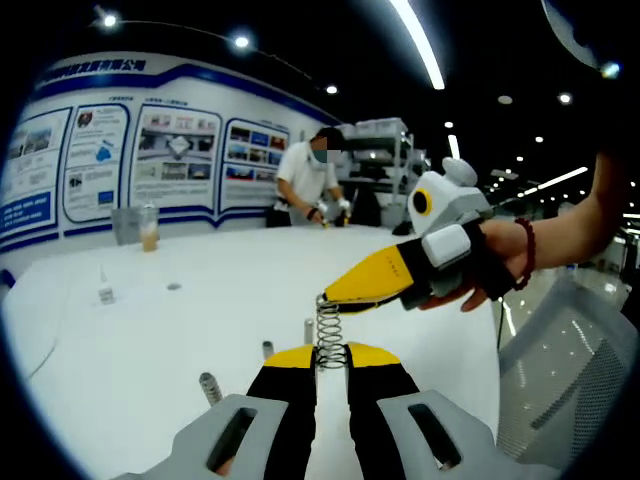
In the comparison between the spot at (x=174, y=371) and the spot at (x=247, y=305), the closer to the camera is the spot at (x=174, y=371).
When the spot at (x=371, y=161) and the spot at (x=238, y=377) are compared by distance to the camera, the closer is the spot at (x=238, y=377).
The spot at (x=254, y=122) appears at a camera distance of 2.16 metres.
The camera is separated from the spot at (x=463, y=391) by 0.17 metres.
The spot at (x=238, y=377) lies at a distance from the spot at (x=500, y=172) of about 6.71 metres.
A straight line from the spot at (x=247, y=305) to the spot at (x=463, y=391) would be 0.38 metres long.
